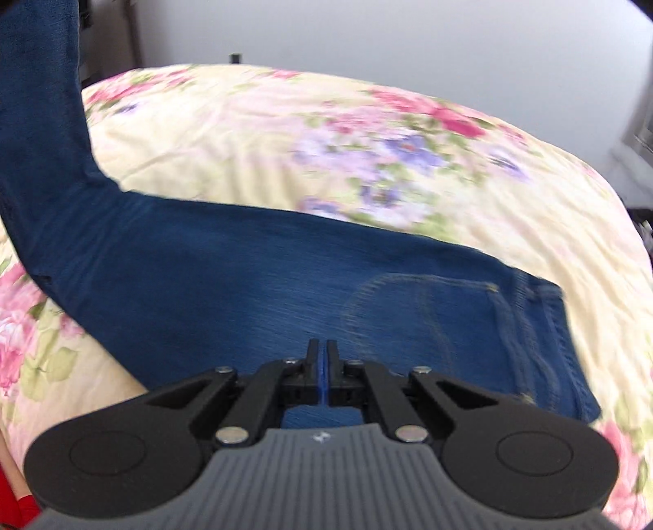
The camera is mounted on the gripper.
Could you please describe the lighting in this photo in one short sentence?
The scene is brightly and fairly evenly lit.
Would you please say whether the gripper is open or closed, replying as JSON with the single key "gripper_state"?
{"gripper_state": "closed"}
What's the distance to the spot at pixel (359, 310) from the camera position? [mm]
285 mm
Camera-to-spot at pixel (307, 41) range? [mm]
1454 mm
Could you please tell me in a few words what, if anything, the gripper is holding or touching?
Possibly the blue denim; contact is unclear
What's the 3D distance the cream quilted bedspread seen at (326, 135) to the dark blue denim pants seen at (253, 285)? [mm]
311 mm
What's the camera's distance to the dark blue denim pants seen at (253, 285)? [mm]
296 mm
